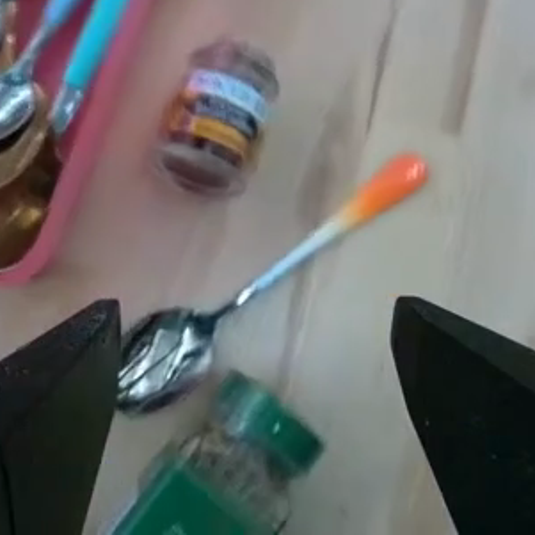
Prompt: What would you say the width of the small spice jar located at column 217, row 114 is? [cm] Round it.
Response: 4 centimetres

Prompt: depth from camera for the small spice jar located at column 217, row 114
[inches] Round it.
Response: 8 inches

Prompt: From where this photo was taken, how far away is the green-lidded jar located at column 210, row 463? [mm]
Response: 185 millimetres

